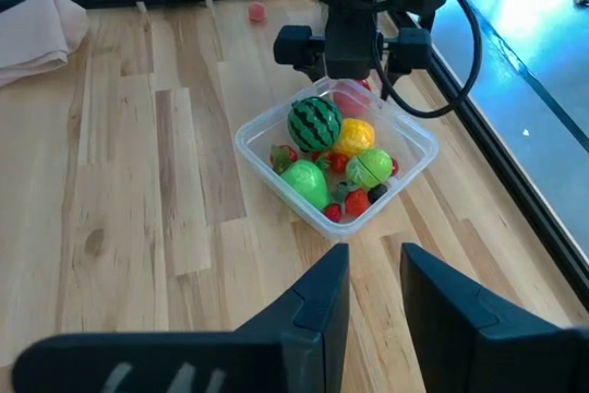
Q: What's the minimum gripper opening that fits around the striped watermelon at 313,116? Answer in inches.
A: Just about 2.3 inches.
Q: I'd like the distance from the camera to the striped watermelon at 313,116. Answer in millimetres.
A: Looks like 387 millimetres.
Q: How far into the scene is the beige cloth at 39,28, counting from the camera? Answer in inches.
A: Its depth is about 18.4 inches.
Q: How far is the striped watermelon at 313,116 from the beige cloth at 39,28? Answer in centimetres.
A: It comes to 40.3 centimetres.
